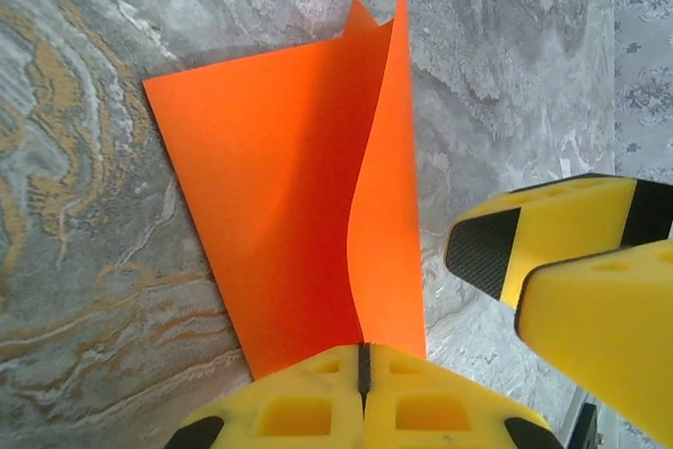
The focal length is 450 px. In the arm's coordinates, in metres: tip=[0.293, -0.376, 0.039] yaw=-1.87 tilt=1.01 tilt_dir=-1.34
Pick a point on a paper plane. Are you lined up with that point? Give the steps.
Paper plane: pixel (282, 204)
Where the gripper would land, going straight down: (302, 355)
Offset right in the image ≈ -0.006 m
Offset up in the image ≈ 0.036 m
Image right, in the arm's axes = (cos(yaw), sin(yaw)) = (cos(-1.87), sin(-1.87)) = (-0.295, -0.956)
Image up, in the arm's axes = (-sin(yaw), cos(yaw)) = (0.956, -0.295)
Move = offset right · image right + offset up · image up = -0.006 · (-0.295, -0.956) + 0.036 · (0.956, -0.295) = (0.036, -0.005) m
New position = tip + move = (0.293, -0.376) + (0.036, -0.005) = (0.329, -0.381) m
Length of the move = √(0.036² + (-0.005)²) = 0.036 m
Lined up (within 0.02 m)? 0.036 ≥ 0.02, so no
